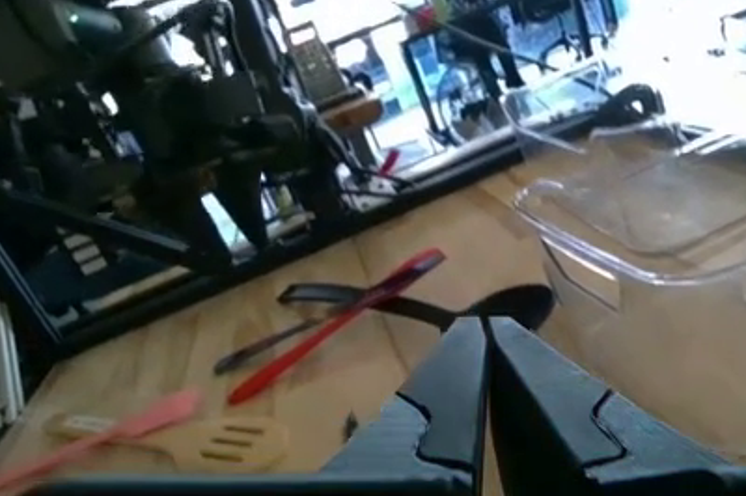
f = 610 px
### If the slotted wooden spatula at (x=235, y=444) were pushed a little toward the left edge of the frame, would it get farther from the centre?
yes

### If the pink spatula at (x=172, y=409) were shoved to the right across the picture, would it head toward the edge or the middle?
the middle

